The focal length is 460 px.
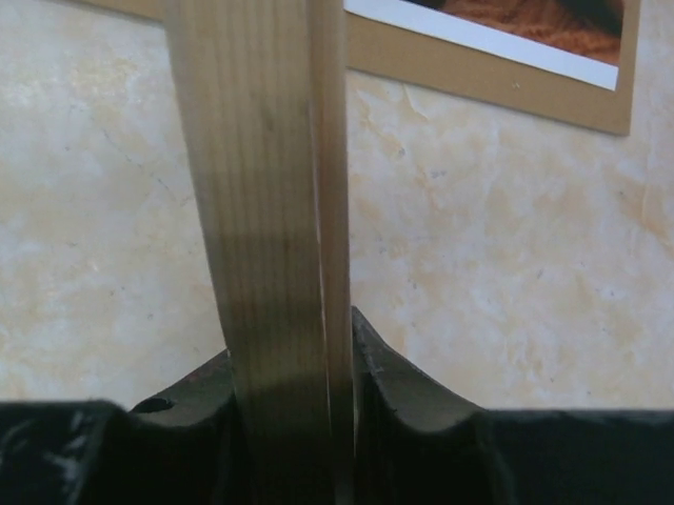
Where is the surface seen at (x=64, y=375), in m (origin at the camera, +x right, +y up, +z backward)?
(-0.133, -0.060, -0.217)

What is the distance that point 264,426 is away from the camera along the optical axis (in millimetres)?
76

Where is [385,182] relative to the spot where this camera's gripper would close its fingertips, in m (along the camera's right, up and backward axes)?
(0.036, 0.062, -0.116)

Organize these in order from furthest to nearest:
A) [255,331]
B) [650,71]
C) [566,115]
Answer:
[650,71]
[566,115]
[255,331]

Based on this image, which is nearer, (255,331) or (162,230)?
(255,331)

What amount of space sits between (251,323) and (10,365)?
211mm

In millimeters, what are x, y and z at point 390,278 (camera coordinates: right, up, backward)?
(30, -15, -262)

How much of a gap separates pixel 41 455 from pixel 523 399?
0.294m

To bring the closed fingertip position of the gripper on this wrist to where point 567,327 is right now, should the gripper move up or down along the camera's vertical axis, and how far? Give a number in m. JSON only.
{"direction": "down", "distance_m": 0.026}

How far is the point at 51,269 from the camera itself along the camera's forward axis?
218 millimetres

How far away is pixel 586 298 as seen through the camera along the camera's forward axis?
0.969 feet

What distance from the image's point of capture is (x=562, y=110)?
295 millimetres

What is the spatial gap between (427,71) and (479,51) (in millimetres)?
39

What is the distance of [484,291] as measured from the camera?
0.909 feet

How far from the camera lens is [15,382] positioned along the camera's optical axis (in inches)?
8.33

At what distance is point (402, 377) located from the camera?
91 mm

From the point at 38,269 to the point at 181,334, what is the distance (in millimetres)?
75

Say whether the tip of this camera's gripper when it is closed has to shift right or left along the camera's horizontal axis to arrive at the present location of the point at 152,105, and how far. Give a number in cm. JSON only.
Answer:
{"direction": "left", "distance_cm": 8.8}

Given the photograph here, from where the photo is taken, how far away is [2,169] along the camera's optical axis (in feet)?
0.706

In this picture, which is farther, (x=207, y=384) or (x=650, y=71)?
(x=650, y=71)

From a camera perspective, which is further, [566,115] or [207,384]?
[566,115]

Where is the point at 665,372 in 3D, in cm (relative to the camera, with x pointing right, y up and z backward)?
(22.0, -8.1, -30.8)

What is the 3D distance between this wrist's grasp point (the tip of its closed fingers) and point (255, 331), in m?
0.084

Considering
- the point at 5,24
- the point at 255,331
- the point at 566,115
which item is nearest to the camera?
the point at 255,331

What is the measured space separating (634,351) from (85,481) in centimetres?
34.9

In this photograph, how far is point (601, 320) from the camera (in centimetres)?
29.7

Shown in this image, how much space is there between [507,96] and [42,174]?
0.875 ft
